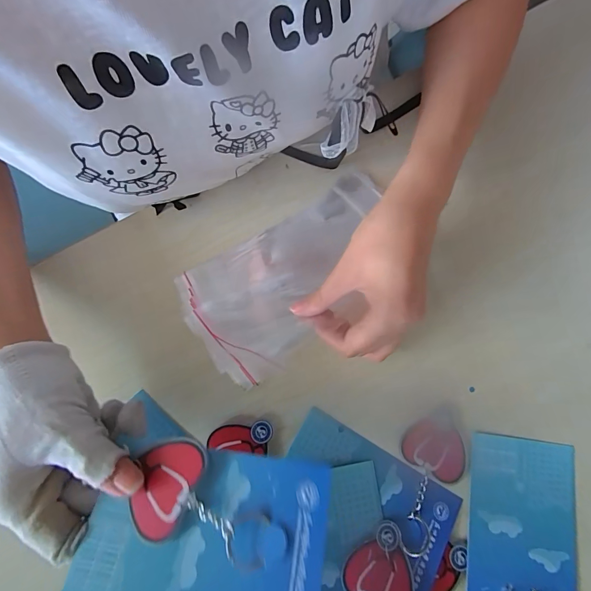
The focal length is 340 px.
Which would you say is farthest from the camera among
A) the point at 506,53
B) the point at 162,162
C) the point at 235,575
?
the point at 506,53

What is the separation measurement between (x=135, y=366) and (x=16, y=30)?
225 millimetres

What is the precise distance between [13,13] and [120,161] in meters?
0.07

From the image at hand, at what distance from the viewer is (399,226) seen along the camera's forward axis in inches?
8.63

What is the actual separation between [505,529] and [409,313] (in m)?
0.19

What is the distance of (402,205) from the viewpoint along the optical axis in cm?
22.0

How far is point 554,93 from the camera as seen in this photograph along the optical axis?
347mm

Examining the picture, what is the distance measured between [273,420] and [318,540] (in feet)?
0.36

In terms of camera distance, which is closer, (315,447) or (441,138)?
(441,138)

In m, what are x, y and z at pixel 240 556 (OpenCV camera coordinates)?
(-0.028, 0.136, 0.184)

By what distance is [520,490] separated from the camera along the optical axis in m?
0.26

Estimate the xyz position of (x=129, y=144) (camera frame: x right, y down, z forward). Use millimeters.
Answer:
(-95, -87, 200)

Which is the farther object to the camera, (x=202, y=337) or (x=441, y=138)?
(x=202, y=337)

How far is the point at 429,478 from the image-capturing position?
266mm

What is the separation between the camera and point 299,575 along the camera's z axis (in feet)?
0.58

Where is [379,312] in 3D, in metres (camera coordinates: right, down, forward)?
(0.053, 0.011, 0.217)

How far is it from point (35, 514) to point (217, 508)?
3.86 inches

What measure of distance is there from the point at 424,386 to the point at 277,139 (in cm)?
22.5

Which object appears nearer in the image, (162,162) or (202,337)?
(162,162)

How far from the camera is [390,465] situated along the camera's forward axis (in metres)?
0.27

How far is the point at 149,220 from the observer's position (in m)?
0.31

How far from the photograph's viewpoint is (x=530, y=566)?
25.3cm

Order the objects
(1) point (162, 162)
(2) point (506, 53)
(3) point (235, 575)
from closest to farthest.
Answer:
(3) point (235, 575)
(1) point (162, 162)
(2) point (506, 53)
